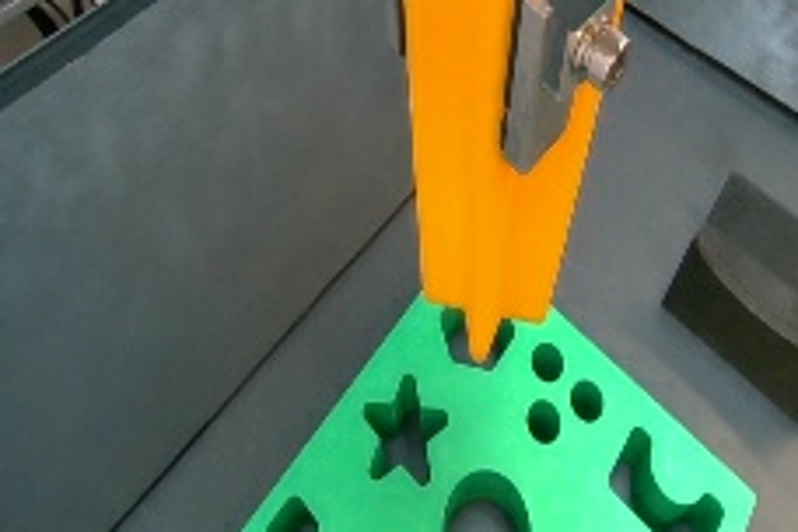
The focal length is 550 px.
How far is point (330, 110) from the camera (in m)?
0.454
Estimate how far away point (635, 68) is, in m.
0.577
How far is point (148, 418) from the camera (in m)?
0.383
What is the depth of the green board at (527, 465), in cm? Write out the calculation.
Actual size ≈ 27.6 cm
Opposite edges: (288, 465), (726, 465)
Size in the image = 726 − 288 = 438 px
Depth = focal length × actual size ÷ size in the image = 550 × 27.6 ÷ 438 = 34.7 cm
